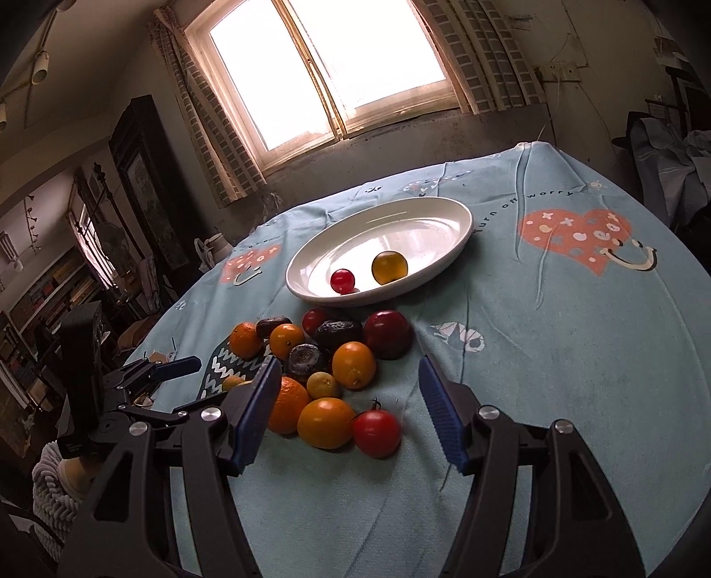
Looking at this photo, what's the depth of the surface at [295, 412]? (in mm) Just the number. 184
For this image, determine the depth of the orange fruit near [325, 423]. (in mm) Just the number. 160
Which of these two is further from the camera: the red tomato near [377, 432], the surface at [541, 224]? surface at [541, 224]
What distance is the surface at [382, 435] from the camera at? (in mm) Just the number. 144
